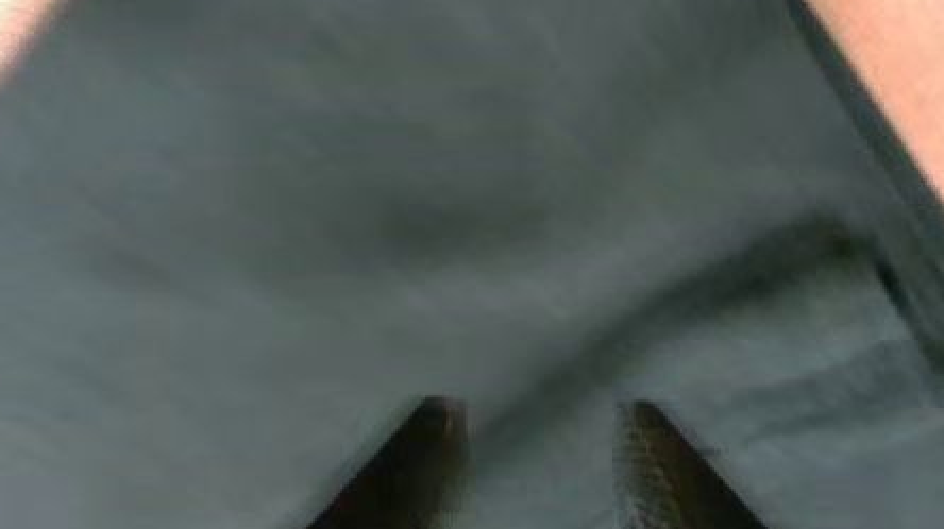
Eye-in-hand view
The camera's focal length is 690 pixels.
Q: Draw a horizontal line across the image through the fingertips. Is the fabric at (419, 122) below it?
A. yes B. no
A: B. no
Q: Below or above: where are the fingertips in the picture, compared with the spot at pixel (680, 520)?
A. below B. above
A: B. above
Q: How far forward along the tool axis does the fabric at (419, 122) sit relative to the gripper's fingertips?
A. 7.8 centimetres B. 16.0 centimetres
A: A. 7.8 centimetres
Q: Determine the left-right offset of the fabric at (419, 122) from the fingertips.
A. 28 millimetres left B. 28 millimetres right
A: A. 28 millimetres left
